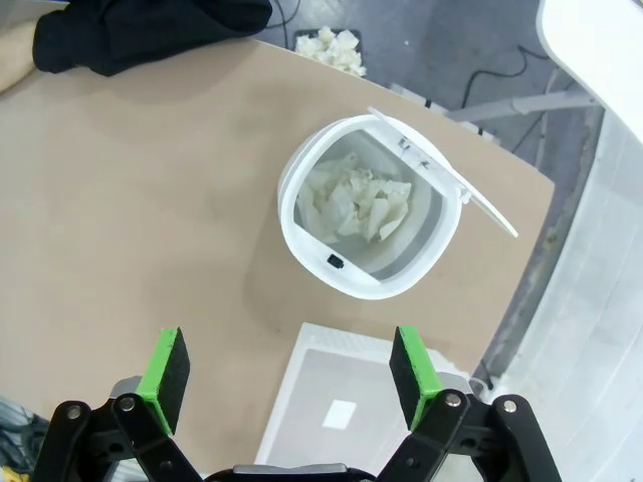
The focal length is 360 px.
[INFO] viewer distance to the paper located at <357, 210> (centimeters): 38.8
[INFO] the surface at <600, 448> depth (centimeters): 88.6
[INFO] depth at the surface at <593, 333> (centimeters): 111.8
